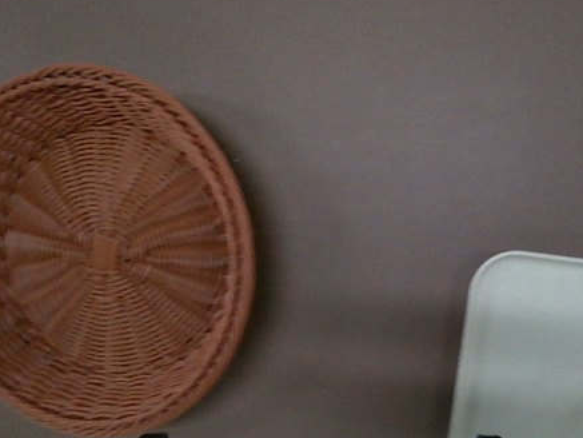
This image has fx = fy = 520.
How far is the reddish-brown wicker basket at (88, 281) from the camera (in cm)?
40.9
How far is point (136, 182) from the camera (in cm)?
43.6
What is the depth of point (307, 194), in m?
0.421
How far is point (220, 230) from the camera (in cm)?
42.5
